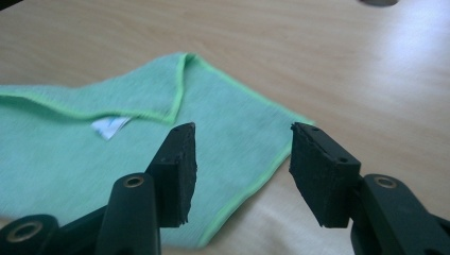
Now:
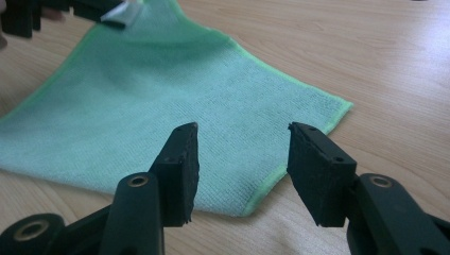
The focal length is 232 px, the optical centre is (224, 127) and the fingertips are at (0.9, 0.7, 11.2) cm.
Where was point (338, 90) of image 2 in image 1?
[298, 106]
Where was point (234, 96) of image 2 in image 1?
[195, 114]
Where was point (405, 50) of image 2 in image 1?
[363, 60]
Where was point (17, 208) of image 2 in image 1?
out of view
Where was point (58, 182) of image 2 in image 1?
[2, 218]
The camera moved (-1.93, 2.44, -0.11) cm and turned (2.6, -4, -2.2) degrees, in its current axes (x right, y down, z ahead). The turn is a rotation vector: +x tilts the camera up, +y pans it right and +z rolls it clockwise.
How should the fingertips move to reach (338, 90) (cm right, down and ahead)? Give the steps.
Same point in image 1: (298, 106)
Lens distortion: small
Without the rotation = (298, 106) rotated by (-2.6, 4, 2.2) degrees = (317, 119)
Shift in y = 119 - 90 = 29 px
Pixels from centre = 119 - 127 = -8 px
Depth = (focal length × move down - pixels from centre × move ahead) / shift = (232 × 2.44 - (-8) × (-0.11)) / 29 = (566.08 - 0.88) / 29 = 565.2 / 29 = 19.5 cm
Right of the camera = (x - centre x) × depth / focal length = (338 - 224) × 19.5 / 232 = 9.6 cm
Down from the camera = (y - centre y) × depth / focal length = (90 - 127) × 19.5 / 232 = -3.1 cm
From the fingertips = (right, down, depth) - fingertips = (9.6, -3.1, 19.5) - (0.9, 0.7, 11.2) = (8.7, -3.8, 8.3) cm
Between the fingers? no
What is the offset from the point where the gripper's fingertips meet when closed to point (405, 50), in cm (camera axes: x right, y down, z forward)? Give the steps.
Same point in image 1: (363, 60)
Lens distortion: small
Without the rotation = (363, 60) rotated by (-2.6, 4, 2.2) degrees = (387, 74)
Shift in y = 74 - 50 = 24 px
Pixels from centre = 74 - 127 = -53 px
Depth = (focal length × move down - pixels from centre × move ahead) / shift = (232 × 2.44 - (-53) × (-0.11)) / 24 = (566.08 - 5.83) / 24 = 560.25 / 24 = 23.3 cm
Right of the camera ≈ 18.5 cm
Down from the camera ≈ -7.8 cm
From the fingertips = (right, down, depth) - fingertips = (18.5, -7.8, 23.3) - (0.9, 0.7, 11.2) = (17.6, -8.5, 12.1) cm
Between the fingers? no
